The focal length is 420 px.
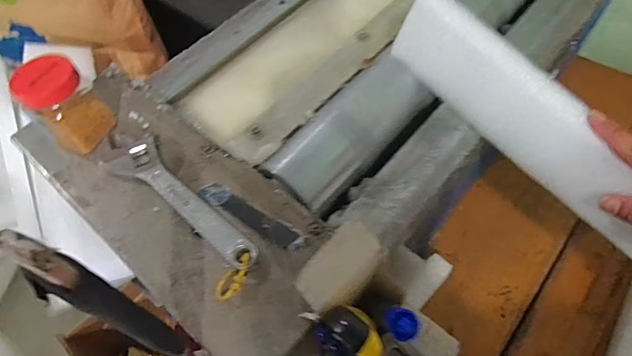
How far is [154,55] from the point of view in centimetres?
85.7

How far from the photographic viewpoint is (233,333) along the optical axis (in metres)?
0.294

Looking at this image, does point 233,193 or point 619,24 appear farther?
point 619,24

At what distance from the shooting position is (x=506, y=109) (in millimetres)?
386

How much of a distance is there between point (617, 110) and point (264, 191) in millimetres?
697

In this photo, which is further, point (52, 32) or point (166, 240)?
point (52, 32)

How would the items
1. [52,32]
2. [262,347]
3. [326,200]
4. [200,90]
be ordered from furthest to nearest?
[52,32] → [200,90] → [326,200] → [262,347]

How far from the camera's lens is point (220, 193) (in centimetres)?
35.6

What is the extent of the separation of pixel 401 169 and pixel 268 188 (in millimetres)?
143

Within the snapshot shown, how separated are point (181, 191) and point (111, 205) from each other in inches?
2.53

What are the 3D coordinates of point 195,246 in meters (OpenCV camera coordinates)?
(-0.098, 0.055, 0.334)

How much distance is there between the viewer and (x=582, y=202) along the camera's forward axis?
390mm

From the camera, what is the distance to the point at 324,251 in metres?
0.279

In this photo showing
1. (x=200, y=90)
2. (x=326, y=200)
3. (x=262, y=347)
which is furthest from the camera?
(x=200, y=90)

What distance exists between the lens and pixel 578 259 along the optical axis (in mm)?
612

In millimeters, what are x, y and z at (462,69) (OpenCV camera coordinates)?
(134, -101, 387)

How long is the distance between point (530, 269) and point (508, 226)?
0.234 feet

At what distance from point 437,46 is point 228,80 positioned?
249 mm

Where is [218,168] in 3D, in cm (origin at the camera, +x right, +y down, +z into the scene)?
(-8.9, -0.9, 37.5)

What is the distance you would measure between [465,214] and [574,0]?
0.325 meters

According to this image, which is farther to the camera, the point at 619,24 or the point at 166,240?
the point at 619,24

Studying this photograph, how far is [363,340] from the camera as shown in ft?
0.871

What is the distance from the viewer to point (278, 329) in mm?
297
